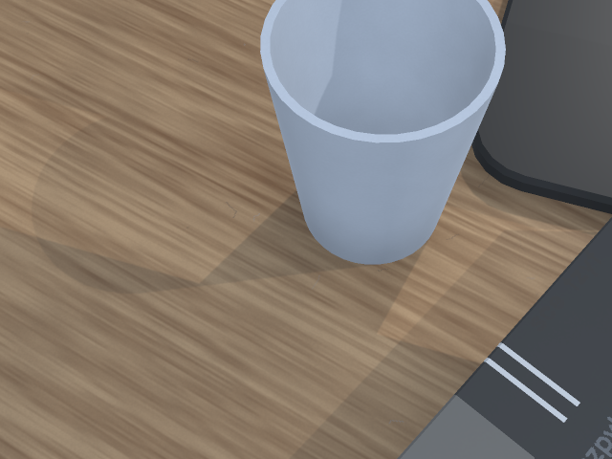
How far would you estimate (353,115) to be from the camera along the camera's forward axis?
1.308ft

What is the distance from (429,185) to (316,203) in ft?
0.14

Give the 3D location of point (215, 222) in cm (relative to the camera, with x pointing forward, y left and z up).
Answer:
(40.4, 3.5, 0.3)

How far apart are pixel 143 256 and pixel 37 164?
63mm

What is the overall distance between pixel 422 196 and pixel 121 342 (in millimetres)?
122

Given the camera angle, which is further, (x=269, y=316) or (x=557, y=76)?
(x=557, y=76)

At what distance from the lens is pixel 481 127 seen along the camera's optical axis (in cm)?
41.2

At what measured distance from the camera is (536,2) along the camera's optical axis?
0.45 m

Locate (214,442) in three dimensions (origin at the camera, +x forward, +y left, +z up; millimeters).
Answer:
(360, 32, -73)

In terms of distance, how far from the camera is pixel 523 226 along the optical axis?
40.1 cm

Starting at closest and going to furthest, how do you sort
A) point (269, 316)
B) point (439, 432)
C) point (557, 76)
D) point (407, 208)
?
point (439, 432), point (407, 208), point (269, 316), point (557, 76)

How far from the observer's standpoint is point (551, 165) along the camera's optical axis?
0.40 metres

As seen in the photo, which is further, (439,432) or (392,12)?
(392,12)

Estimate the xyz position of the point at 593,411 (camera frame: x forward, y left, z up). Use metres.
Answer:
(0.297, -0.082, -0.052)

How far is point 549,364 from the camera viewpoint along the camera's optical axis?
304mm

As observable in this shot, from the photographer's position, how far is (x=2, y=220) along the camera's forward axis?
0.41m

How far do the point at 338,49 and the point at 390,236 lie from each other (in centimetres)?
6.9

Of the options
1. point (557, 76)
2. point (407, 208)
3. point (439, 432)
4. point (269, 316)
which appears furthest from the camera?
point (557, 76)

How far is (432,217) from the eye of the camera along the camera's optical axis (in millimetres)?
374

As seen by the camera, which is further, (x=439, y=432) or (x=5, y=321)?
(x=5, y=321)

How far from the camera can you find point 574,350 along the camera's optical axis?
0.31 metres

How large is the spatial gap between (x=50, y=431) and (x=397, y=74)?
0.18m

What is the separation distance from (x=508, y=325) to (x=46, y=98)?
0.21 meters
